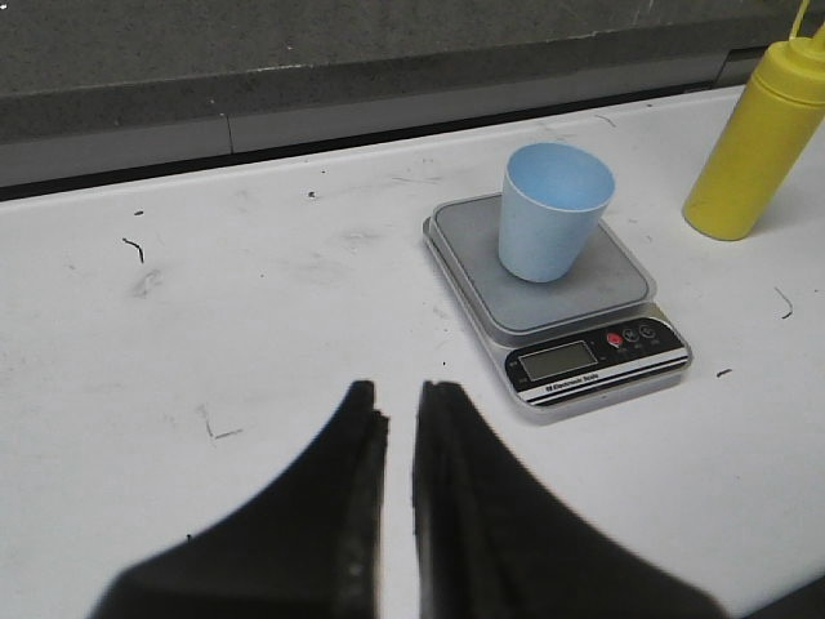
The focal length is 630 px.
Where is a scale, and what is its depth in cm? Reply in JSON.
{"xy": [580, 342], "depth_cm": 46.0}
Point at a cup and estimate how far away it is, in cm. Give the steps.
Position in the image: (560, 187)
Endpoints: (513, 273), (576, 147)
Span in pixels = sqrt((576 - 513)^2 + (273 - 147)^2) = 141 px
Actual span: about 10.1 cm
Distance = focal length * actual span / span in pixels = 630 * 10.1 / 141 = 45.1 cm
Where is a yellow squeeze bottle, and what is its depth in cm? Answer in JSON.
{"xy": [777, 115], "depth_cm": 49.1}
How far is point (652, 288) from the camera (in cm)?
48.7
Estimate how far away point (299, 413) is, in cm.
42.6
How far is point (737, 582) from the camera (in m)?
0.375
